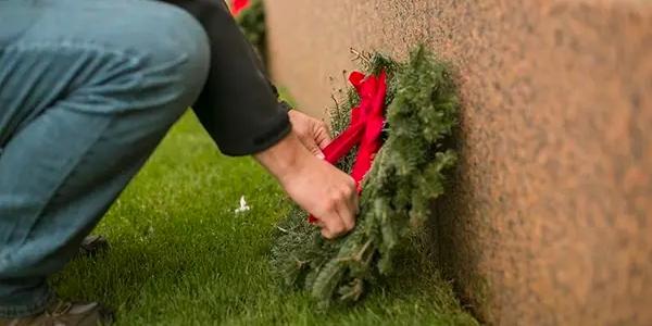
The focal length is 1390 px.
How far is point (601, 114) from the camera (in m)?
1.663
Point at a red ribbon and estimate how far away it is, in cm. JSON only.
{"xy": [361, 127], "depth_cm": 213.7}
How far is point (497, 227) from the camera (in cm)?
191.0
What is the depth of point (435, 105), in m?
1.972
